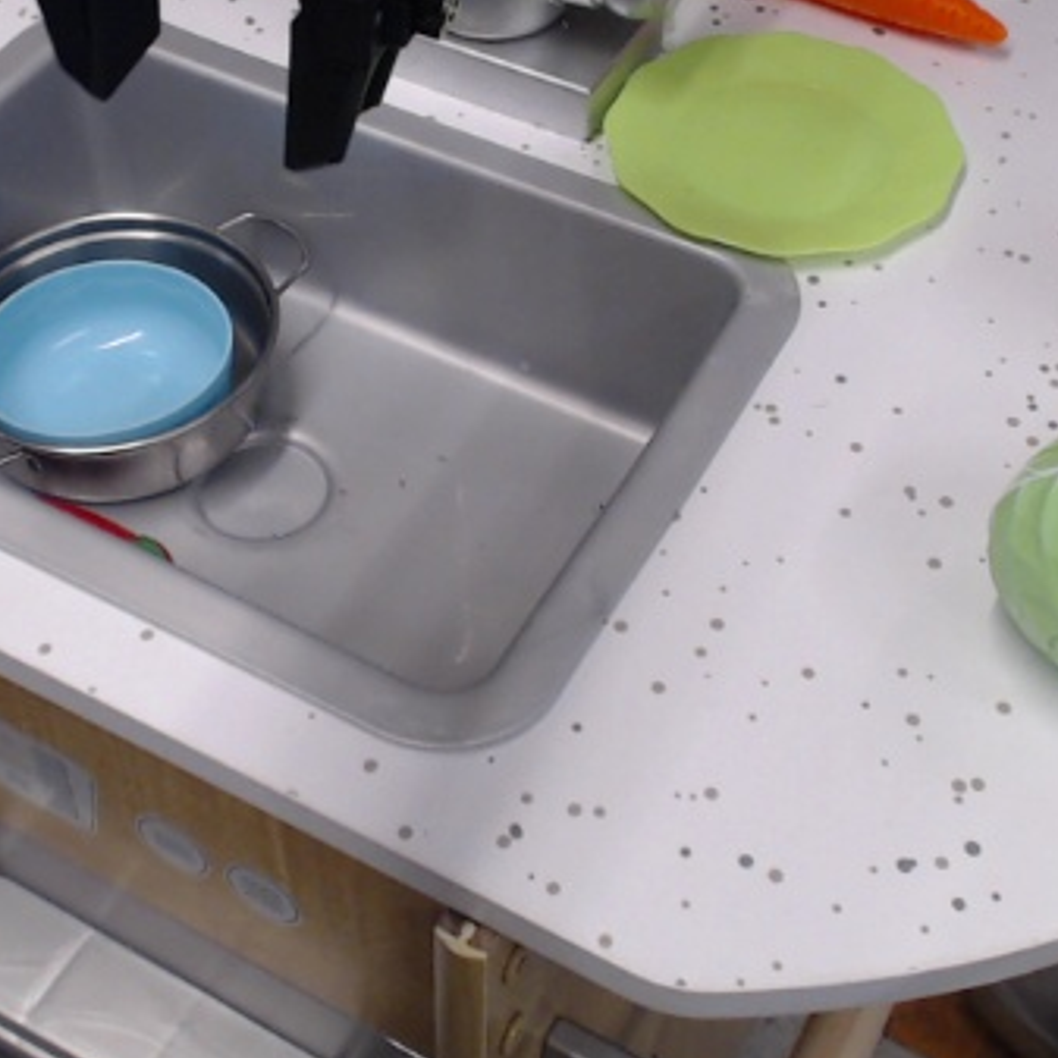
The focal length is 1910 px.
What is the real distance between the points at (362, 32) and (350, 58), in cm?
0.7
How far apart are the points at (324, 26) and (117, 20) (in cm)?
6.4
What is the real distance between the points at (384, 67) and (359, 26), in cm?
3.6
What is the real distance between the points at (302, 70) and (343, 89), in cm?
0.9
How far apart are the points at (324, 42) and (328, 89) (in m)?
0.01
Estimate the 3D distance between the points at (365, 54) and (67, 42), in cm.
6.8
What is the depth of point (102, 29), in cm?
39.9
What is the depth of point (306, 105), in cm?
38.1
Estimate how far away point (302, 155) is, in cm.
39.2
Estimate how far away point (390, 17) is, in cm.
36.9
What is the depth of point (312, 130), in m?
0.39
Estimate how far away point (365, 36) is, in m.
0.36
